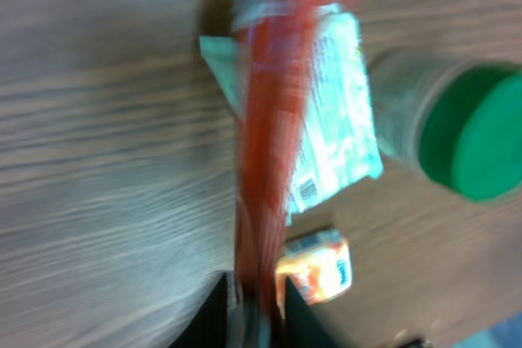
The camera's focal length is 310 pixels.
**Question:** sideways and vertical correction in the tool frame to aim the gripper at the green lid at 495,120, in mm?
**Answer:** right: 101 millimetres / up: 36 millimetres

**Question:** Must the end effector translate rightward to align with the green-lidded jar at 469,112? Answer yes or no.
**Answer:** yes

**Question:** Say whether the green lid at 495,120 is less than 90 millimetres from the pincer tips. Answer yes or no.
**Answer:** no

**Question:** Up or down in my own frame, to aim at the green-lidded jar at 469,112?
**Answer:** up

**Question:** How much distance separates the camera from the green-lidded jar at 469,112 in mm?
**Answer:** 130 millimetres

